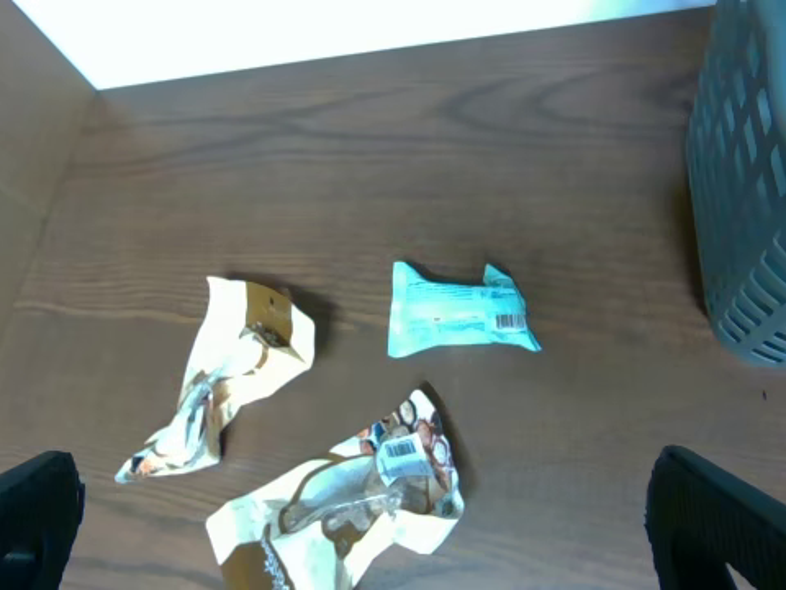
Compared with the right side of the image, does the left side show more or less of the tan packet located at column 252, row 344?
Answer: more
Turn this picture upside down. Is the tan packet located at column 252, row 344 then on the left or right of the barcode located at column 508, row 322?
Answer: right
